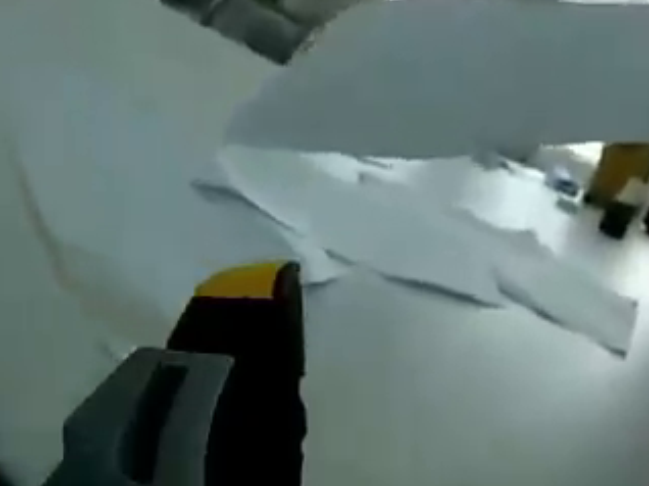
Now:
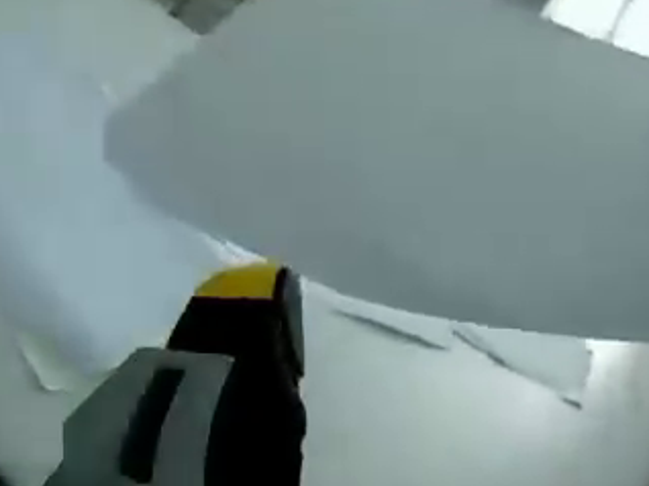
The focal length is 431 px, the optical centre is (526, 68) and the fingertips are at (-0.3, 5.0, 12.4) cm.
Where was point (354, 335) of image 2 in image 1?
[405, 300]
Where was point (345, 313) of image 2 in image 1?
[399, 278]
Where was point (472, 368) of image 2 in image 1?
[517, 325]
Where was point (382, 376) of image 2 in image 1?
[432, 335]
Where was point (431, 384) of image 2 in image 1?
[479, 340]
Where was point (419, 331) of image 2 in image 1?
[469, 290]
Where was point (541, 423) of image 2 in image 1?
[584, 379]
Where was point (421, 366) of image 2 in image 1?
[467, 326]
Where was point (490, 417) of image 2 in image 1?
[532, 376]
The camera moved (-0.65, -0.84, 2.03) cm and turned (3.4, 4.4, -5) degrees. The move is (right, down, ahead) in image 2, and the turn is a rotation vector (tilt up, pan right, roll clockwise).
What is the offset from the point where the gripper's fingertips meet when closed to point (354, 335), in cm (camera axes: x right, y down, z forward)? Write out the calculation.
Match in image 1: (405, 300)
Lens distortion: too large to triangulate
Estimated depth ~ 24.1 cm
Right of the camera ~ -12.1 cm
Down from the camera ~ 18.8 cm
From the fingertips = (right, down, depth) - fingertips = (-12.1, 18.8, 24.1) - (-0.3, 5.0, 12.4) = (-11.8, 13.8, 11.7) cm
Between the fingers? no
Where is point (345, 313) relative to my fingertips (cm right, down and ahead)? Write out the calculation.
Match in image 1: (399, 278)
Lens distortion: too large to triangulate
Estimated depth ~ 26.4 cm
Right of the camera ~ -13.6 cm
Down from the camera ~ 18.4 cm
From the fingertips = (right, down, depth) - fingertips = (-13.6, 18.4, 26.4) - (-0.3, 5.0, 12.4) = (-13.3, 13.4, 14.0) cm
Between the fingers? no
